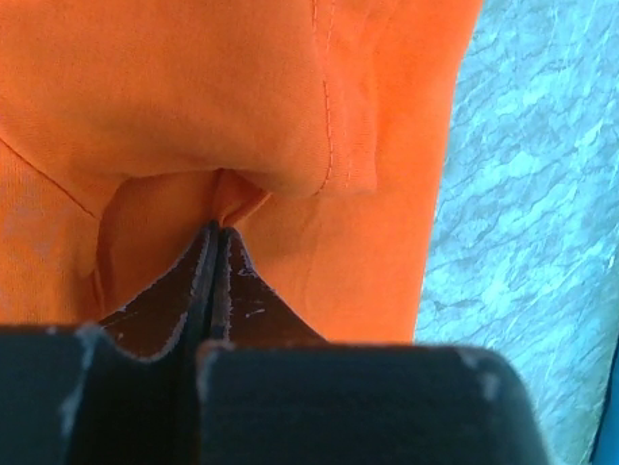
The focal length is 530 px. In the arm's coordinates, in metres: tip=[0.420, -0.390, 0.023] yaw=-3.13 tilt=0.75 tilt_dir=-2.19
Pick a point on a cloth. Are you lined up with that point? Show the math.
Cloth: at (87, 52)
Where the gripper would land if lowered straight down: (220, 238)
Gap right in the image ≈ -0.036 m
Gap up in the image ≈ 0.053 m
Image right, in the arm's axes = (cos(yaw), sin(yaw)) = (cos(-3.13), sin(-3.13)) = (-1.000, -0.012)
Image up, in the arm's axes = (-sin(yaw), cos(yaw)) = (0.012, -1.000)
Move = gap right × image right + gap up × image up = -0.036 × (-1.000, -0.012) + 0.053 × (0.012, -1.000) = (0.037, -0.053) m
Goal = tip + move = (0.420, -0.390) + (0.037, -0.053) = (0.457, -0.443) m
Distance to move = √(0.037² + (-0.053)²) = 0.065 m
Lined up (within 0.02 m)? 0.065 ≥ 0.02, so no
